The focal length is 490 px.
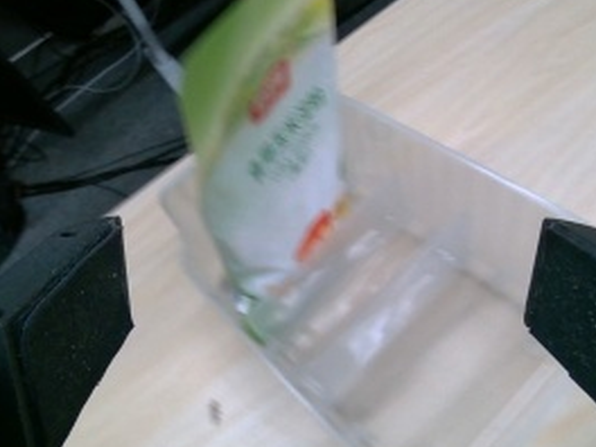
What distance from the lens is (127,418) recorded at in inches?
12.96

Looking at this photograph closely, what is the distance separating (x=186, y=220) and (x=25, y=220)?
4.329ft

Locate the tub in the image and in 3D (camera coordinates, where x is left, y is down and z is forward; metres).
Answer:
(402, 344), at (-0.065, 0.075, 0.301)

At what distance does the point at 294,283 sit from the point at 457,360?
0.117m

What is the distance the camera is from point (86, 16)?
1825mm

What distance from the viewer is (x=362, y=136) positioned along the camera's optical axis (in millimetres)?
320

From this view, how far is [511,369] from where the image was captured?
275mm

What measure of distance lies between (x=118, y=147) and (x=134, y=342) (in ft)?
4.121

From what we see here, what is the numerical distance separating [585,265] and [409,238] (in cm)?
25.1

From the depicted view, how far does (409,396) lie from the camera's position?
0.930ft

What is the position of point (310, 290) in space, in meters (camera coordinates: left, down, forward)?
(-0.008, 0.046, 0.335)

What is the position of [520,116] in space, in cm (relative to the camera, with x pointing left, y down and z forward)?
(-16.5, -8.0, 36.8)

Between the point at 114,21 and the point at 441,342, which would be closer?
the point at 441,342

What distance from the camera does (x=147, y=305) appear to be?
14.84 inches

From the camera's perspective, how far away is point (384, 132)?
295 millimetres

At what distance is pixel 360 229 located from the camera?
13.79 inches

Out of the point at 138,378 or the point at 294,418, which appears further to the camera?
the point at 138,378

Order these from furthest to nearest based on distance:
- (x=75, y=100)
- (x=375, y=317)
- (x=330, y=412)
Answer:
(x=75, y=100) > (x=375, y=317) > (x=330, y=412)

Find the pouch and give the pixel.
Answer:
(272, 141)
